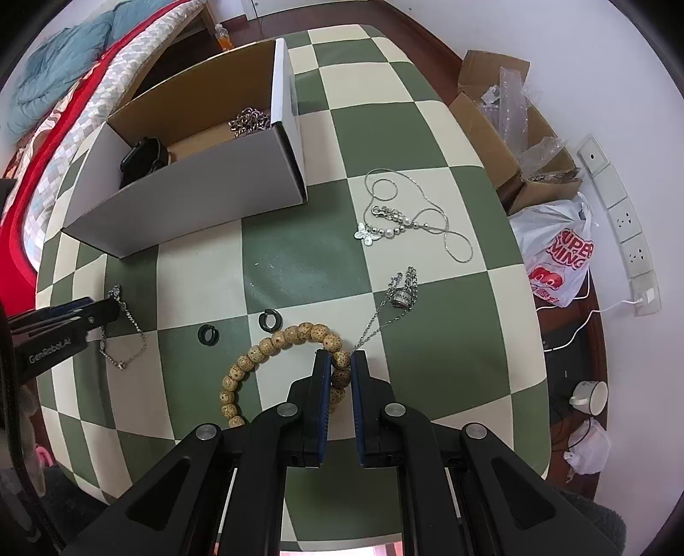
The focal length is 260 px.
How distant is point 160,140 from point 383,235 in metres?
0.235

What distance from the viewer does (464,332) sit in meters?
0.142

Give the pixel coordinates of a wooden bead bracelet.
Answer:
(274, 342)

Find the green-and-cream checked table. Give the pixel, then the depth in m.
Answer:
[299, 252], 0.160 m

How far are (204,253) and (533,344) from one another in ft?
0.758

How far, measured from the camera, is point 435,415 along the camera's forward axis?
0.133 m

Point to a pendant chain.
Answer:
(402, 295)

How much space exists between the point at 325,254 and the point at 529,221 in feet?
1.845

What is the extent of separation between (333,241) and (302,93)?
0.160m

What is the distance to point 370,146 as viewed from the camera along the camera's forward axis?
174 mm

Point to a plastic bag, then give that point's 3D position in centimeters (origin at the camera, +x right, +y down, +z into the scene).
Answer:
[556, 252], at (45.9, -8.0, 41.6)

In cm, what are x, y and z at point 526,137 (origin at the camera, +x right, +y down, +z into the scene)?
(54.9, -44.8, 53.0)

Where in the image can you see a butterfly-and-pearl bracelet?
(387,230)

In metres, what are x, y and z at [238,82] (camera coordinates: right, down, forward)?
(-0.084, -0.172, 0.155)

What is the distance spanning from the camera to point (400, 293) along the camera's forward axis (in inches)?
5.91

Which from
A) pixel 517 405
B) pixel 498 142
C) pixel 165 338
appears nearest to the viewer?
pixel 517 405

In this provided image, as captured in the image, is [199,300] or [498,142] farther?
[498,142]

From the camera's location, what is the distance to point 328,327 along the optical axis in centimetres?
14.9

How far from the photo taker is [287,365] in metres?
0.146

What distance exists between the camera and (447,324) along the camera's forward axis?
0.144 meters

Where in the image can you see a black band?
(141, 161)

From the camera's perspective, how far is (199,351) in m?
0.151

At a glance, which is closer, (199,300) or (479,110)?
(199,300)
